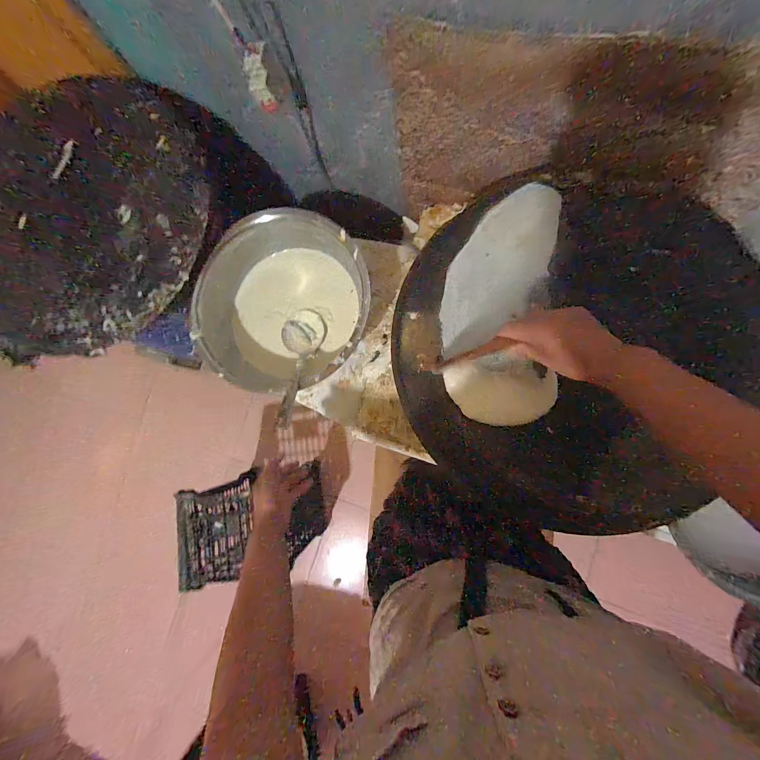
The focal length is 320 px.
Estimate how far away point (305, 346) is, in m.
0.729
